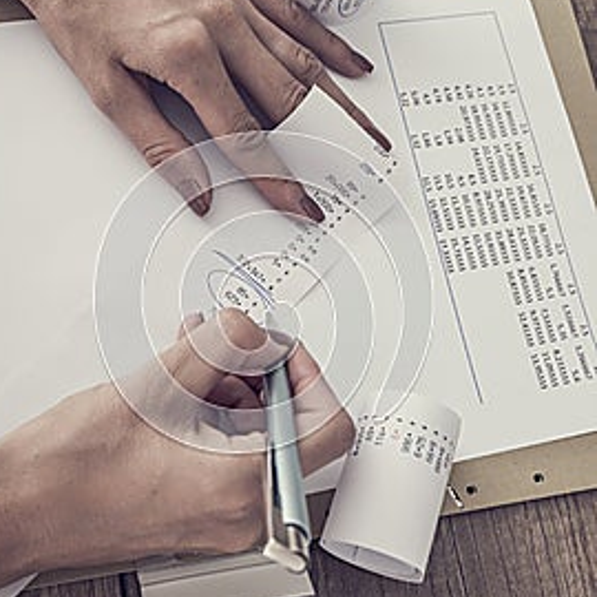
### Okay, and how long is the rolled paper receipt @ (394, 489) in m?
About 0.080 meters.

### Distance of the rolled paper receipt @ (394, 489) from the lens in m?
About 0.905 meters.

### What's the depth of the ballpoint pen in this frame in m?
About 0.848 meters.

